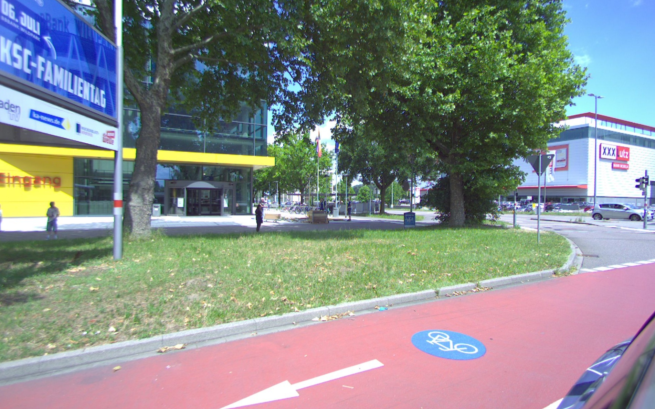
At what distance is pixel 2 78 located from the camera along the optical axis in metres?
4.27

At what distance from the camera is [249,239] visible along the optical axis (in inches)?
419

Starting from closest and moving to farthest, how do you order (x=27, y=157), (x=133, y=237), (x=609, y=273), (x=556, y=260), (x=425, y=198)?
1. (x=609, y=273)
2. (x=556, y=260)
3. (x=133, y=237)
4. (x=425, y=198)
5. (x=27, y=157)

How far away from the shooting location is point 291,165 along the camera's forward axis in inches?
2302

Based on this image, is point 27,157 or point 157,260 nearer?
point 157,260

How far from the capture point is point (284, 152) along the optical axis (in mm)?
59318

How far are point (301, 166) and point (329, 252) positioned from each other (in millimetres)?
51608

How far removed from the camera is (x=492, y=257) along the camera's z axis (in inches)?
314

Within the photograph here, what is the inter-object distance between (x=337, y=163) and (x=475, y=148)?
2352 centimetres

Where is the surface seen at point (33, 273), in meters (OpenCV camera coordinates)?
(-4.84, 1.10, 5.59)

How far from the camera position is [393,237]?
11161 millimetres

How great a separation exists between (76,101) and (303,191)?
56680 millimetres

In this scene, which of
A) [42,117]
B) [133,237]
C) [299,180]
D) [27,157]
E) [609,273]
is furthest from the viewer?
[299,180]

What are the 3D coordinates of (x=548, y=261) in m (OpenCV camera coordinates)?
(5.00, 1.25, 7.83)

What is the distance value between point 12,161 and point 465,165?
1145 inches

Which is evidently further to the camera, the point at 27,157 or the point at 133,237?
the point at 27,157

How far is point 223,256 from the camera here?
7485mm

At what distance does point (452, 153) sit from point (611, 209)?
2024 cm

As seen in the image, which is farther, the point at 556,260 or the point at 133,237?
the point at 133,237

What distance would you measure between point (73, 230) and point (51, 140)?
14229mm

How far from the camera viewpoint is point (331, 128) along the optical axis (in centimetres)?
1547

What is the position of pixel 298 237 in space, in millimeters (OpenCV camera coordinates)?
(-965, 1045, 11233)

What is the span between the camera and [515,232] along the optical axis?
14.0 meters
